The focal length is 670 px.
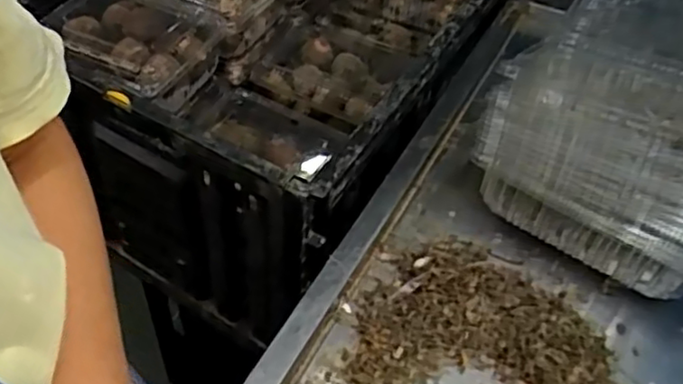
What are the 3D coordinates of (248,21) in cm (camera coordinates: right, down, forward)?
(-9.4, -17.3, 65.9)

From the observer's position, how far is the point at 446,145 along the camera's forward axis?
24.25 inches

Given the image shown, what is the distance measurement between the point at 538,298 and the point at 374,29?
37.4 cm

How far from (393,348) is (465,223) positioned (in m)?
0.132

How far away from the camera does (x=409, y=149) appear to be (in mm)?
585

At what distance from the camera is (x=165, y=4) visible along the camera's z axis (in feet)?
2.171

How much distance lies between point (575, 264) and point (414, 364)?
5.96 inches

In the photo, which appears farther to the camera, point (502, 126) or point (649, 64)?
point (649, 64)

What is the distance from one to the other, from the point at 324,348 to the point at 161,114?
22.0cm

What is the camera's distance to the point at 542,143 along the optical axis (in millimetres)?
483

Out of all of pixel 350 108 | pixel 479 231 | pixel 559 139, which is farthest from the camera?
pixel 350 108

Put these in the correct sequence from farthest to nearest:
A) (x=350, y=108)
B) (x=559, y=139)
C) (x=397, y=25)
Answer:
1. (x=397, y=25)
2. (x=350, y=108)
3. (x=559, y=139)

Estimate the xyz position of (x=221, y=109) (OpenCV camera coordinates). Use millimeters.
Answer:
(-125, -86, 681)

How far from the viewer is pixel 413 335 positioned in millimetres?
480

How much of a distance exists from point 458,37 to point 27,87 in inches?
17.55

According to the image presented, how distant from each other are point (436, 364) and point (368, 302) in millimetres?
62

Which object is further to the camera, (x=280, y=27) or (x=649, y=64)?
(x=280, y=27)

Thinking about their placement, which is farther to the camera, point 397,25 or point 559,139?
point 397,25

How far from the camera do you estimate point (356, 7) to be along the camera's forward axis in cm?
77.2

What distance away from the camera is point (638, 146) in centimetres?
45.2

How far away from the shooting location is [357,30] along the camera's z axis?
2.523 ft

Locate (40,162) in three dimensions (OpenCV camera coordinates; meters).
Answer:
(-0.149, -0.014, 0.313)

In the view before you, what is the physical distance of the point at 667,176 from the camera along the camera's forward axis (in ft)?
1.478
